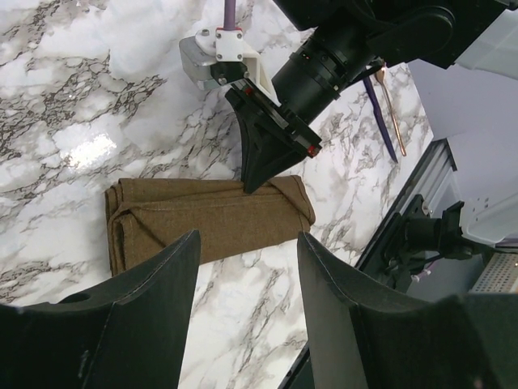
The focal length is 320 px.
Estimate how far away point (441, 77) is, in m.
0.697
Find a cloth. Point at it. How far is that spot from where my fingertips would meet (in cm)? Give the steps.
Where the fingertips would meet: pixel (247, 238), depth ≈ 14.9 cm
Cloth: pixel (150, 211), depth ≈ 29.0 cm
Ahead = object depth - fingertip depth = 29.0 - 14.9 = 14.1 cm
Right of the fingertips ≈ -9.6 cm
Down from the fingertips ≈ -0.7 cm
Straight-line distance = √(ahead² + right² + down²) = √(14.1² + (-9.6)² + (-0.7)²) = 17.1 cm
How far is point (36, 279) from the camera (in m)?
0.251
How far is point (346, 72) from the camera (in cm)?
27.7
